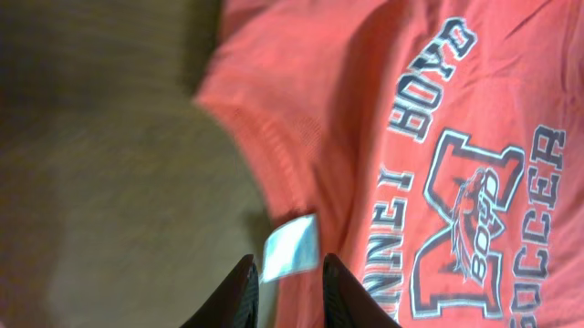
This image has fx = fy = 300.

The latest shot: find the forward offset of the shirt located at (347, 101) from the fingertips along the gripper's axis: 10.7 cm
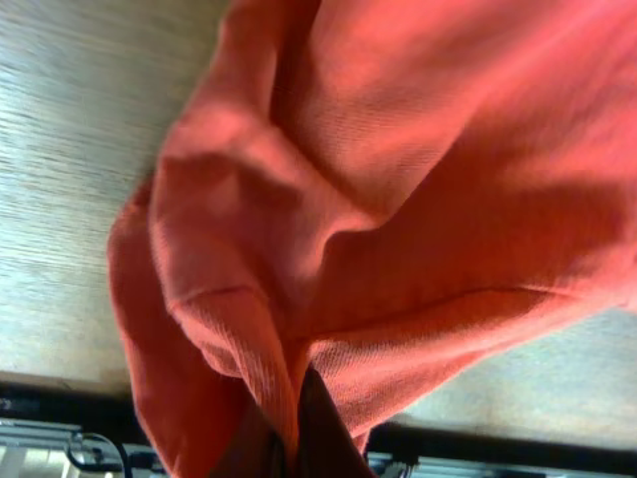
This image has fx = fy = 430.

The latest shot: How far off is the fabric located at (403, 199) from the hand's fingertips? 8.2 cm
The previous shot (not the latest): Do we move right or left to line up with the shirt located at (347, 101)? Right
